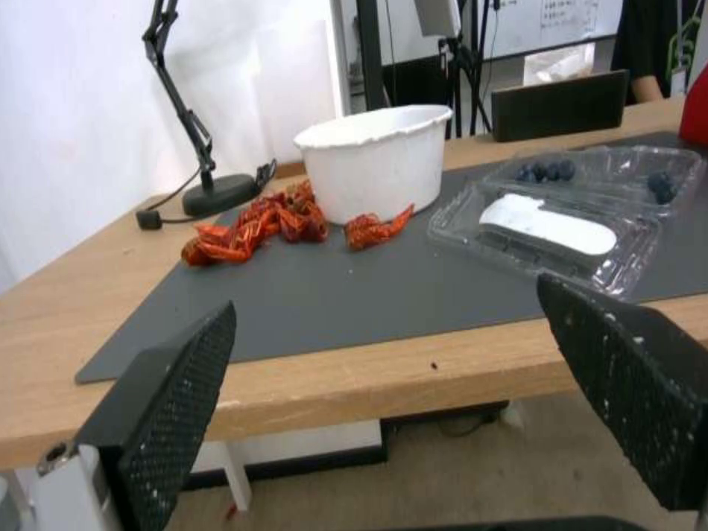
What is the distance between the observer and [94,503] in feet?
0.196

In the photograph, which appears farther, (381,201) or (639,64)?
(639,64)

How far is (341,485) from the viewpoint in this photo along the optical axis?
43.74 inches

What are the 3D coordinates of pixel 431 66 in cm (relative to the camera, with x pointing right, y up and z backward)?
(54.1, 103.6, -254.4)

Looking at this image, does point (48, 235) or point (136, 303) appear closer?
point (136, 303)

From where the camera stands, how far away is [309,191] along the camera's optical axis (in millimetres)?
590

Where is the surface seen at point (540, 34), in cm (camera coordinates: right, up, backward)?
(121.1, 112.5, -236.5)

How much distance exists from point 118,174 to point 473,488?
1.131 m

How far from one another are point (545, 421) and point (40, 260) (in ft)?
4.953

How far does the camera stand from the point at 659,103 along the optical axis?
79.7cm

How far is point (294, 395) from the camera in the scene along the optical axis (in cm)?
25.9

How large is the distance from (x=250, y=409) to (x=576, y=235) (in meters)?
0.294

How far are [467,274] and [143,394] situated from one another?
1.026ft

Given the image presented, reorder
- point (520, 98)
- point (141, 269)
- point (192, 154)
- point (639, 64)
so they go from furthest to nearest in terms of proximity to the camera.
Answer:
point (639, 64) > point (192, 154) > point (520, 98) > point (141, 269)

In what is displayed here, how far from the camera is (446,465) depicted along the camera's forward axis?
1121 millimetres

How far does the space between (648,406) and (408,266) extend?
307 millimetres

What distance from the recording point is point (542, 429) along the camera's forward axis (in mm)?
1168

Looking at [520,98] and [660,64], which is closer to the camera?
[520,98]

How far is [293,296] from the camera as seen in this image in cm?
37.1

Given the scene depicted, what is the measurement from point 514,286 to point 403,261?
0.374ft

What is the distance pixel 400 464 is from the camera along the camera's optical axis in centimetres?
114.1

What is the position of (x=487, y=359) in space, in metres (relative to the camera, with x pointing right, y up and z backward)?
(0.093, -0.049, -0.255)

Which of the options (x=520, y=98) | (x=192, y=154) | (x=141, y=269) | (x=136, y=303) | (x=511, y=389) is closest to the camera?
(x=511, y=389)
